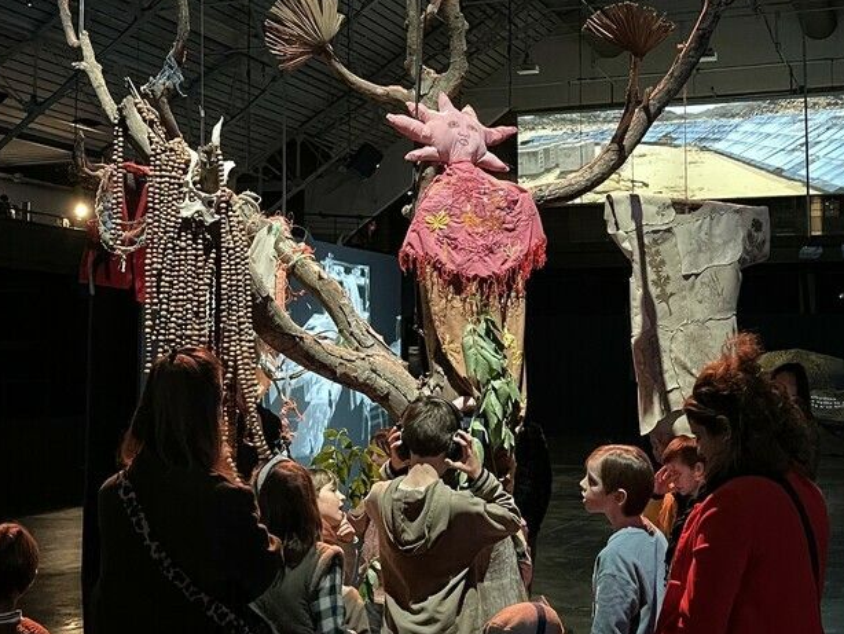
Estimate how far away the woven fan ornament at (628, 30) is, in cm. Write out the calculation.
Endpoints: (582, 29), (673, 29)
True span ≈ 33.2 cm
Apparent span = 673 - 582 = 91 px
Focal length ≈ 1180 px
Depth = focal length * true span / apparent span = 1180 * 33.2 / 91 = 430.5 cm
